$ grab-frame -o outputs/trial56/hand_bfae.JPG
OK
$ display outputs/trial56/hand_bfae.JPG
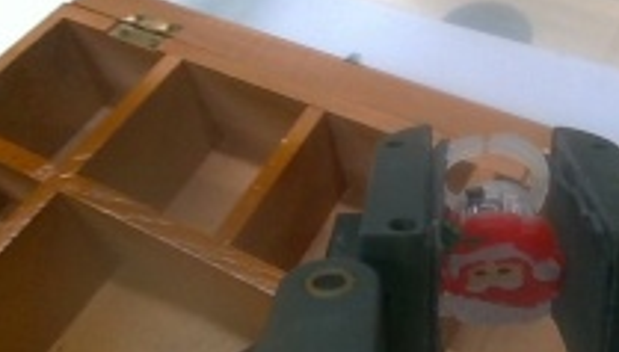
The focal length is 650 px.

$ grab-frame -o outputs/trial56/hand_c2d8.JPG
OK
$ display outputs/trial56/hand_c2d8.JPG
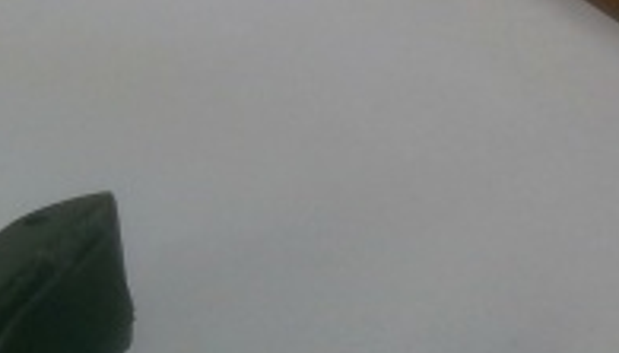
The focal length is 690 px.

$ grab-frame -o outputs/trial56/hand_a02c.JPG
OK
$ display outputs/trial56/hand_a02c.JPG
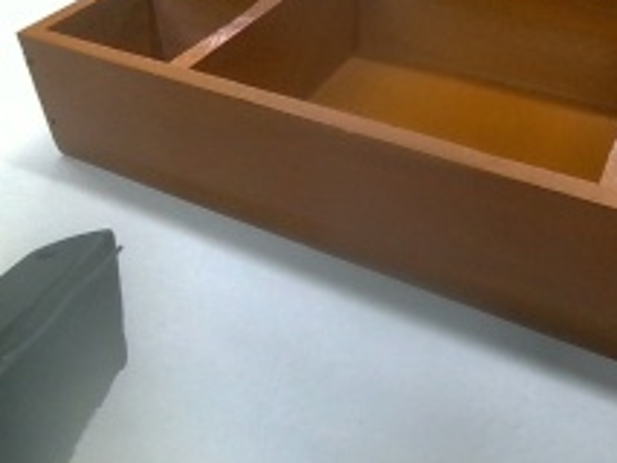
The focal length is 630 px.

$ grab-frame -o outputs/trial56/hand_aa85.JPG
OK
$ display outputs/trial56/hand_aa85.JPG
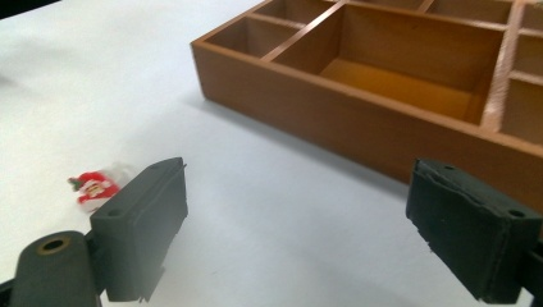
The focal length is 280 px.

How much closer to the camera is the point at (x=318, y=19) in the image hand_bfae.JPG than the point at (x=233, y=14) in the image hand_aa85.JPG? 4.9 cm.
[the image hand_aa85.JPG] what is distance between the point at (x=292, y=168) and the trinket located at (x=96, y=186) ~11.9 cm.
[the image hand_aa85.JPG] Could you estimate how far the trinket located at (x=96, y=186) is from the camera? ~16.1 cm.
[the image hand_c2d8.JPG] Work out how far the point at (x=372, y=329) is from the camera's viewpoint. ~17.4 cm.
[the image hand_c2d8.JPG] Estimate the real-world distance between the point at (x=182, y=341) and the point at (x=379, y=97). ~11.2 cm.
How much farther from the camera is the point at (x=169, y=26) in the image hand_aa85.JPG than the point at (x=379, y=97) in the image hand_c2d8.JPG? 11.4 cm.
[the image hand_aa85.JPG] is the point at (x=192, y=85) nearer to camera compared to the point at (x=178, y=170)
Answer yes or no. No.
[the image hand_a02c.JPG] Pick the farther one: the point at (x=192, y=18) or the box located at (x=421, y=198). The point at (x=192, y=18).
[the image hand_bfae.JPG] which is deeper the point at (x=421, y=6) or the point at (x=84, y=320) The point at (x=421, y=6).
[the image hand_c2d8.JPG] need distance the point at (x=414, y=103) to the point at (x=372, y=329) ~9.3 cm.
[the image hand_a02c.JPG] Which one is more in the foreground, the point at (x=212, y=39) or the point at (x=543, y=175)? The point at (x=543, y=175).
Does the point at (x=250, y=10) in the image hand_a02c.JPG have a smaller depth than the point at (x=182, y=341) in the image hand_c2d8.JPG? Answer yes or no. No.
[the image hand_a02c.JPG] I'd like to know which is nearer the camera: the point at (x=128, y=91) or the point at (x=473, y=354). The point at (x=473, y=354).
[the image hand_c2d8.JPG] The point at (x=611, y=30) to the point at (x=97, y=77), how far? ~20.3 cm.
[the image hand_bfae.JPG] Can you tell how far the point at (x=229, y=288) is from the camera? ~20.4 cm.
